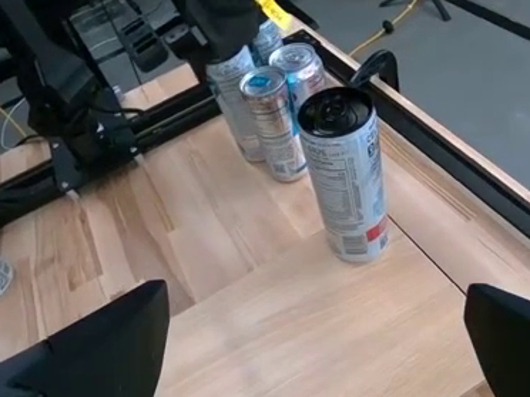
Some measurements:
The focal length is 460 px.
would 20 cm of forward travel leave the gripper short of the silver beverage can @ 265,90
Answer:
yes
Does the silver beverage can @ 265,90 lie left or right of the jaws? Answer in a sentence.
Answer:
Measured against the claw, the silver beverage can @ 265,90 lies left.
